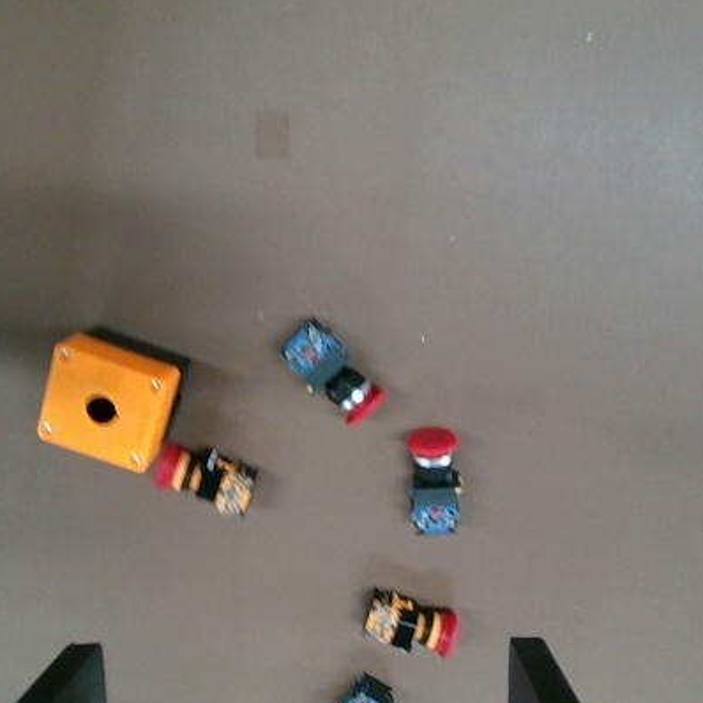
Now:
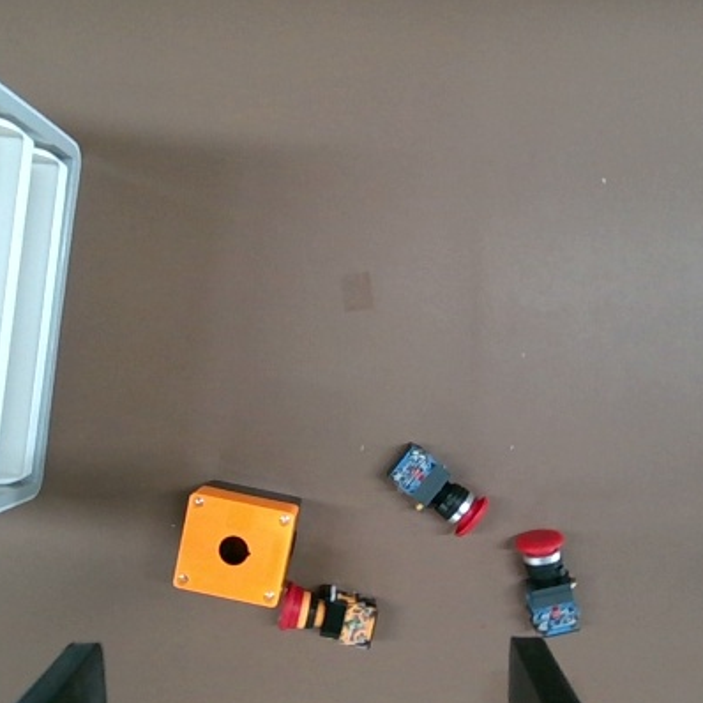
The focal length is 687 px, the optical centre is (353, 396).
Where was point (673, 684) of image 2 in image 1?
[542, 590]
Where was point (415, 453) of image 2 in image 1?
[312, 331]
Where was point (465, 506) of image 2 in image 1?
[358, 394]
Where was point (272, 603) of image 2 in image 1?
[140, 468]
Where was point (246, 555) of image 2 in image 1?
[114, 417]
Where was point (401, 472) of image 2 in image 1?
[293, 350]
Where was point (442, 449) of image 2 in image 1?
[346, 329]
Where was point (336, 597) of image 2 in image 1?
[215, 464]
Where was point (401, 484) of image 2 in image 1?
[292, 363]
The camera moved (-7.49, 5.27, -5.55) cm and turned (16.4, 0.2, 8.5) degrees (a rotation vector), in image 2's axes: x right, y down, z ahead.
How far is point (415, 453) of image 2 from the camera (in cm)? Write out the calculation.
Match in image 1: (312, 331)
Lens distortion: small
Without the rotation = (312, 331) rotated by (-16.4, -0.2, -8.5) degrees = (314, 536)
Shift in x = 314 - 415 = -101 px
Pixels from centre = 314 - 353 = -39 px
Depth = (focal length * move right - pixels from centre * move ahead) / shift = (687 * (-7.49) - (-39) * (-5.55)) / (-101) = (-5145.63 - 216.45) / (-101) = -5362.08 / (-101) = 53.1 cm
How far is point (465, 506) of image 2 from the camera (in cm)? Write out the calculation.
Match in image 1: (358, 394)
Lens distortion: small
Without the rotation = (358, 394) rotated by (-16.4, -0.2, -8.5) degrees = (370, 595)
Shift in x = 370 - 465 = -95 px
Pixels from centre = 370 - 353 = 17 px
Depth = (focal length * move right - pixels from centre * move ahead) / shift = (687 * (-7.49) - 17 * (-5.55)) / (-95) = (-5145.63 - (-94.35)) / (-95) = -5051.28 / (-95) = 53.2 cm
